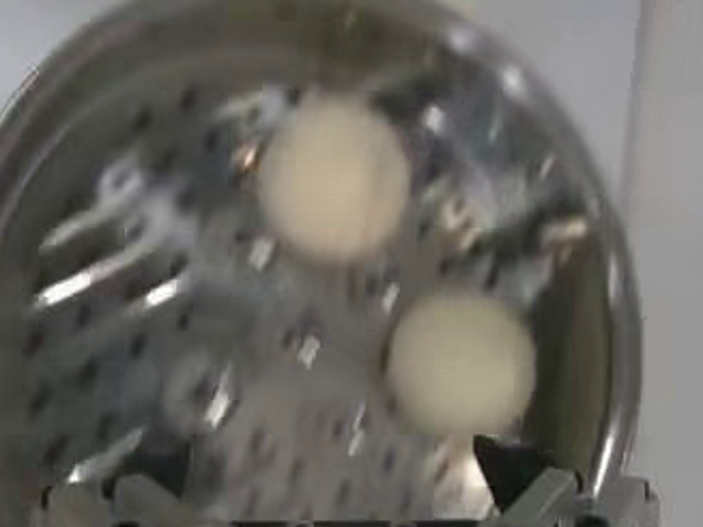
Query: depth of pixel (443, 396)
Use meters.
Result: That's 0.324 m.
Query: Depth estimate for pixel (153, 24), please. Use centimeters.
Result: I'd say 27.9 cm.
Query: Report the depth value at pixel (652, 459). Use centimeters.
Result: Roughly 56.3 cm.
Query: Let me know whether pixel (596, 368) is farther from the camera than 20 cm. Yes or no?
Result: Yes
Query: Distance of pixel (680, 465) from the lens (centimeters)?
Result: Its depth is about 57.9 cm.
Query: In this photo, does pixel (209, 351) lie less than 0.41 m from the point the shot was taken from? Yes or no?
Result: Yes
